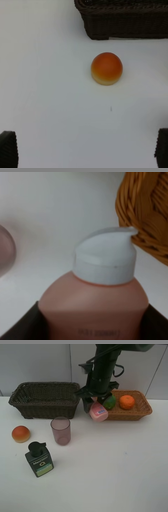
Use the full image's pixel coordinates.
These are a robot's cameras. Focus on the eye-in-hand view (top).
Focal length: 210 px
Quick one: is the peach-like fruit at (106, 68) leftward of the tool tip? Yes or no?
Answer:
no
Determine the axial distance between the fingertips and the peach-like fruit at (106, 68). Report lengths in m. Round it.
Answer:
0.30
